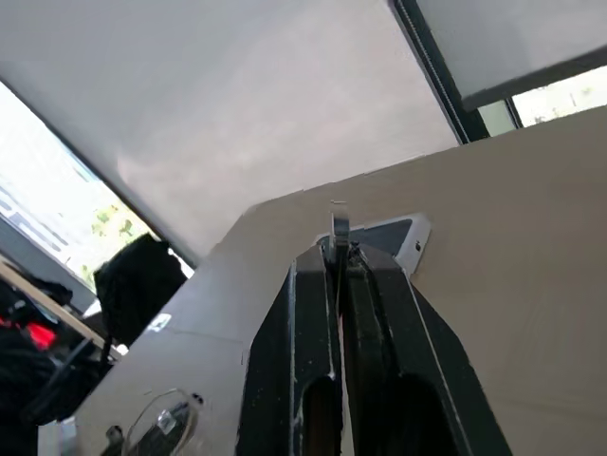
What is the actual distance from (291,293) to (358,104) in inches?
33.49

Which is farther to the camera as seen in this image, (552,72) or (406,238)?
(552,72)

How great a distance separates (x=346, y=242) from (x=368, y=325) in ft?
0.08

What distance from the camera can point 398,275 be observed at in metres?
0.08

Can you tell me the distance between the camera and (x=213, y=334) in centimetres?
59.6

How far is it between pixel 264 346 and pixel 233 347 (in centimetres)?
49.5

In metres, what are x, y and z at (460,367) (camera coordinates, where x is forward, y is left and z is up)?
(0.060, -0.026, -0.023)

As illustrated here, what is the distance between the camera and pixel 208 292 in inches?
29.38

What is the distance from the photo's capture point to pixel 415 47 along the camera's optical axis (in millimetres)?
690

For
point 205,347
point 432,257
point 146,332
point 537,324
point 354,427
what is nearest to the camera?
point 354,427

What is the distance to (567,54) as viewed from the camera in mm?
551

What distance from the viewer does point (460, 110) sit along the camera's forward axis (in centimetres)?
70.3

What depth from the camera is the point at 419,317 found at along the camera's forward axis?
6.6 cm

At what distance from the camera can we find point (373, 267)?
0.256 ft

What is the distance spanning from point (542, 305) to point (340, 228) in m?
0.30

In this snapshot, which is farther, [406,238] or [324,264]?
[406,238]

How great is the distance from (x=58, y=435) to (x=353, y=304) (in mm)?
774

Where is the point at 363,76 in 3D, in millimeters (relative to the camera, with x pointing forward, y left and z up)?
(817, -143, 329)

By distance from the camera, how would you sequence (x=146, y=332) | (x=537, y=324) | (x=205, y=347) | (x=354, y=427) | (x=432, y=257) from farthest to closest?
(x=146, y=332)
(x=205, y=347)
(x=432, y=257)
(x=537, y=324)
(x=354, y=427)

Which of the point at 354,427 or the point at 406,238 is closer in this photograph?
the point at 354,427

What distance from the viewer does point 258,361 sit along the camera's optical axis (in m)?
0.06

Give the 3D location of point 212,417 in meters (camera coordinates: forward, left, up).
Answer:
(0.440, 0.100, -0.223)

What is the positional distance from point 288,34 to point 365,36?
0.586 ft
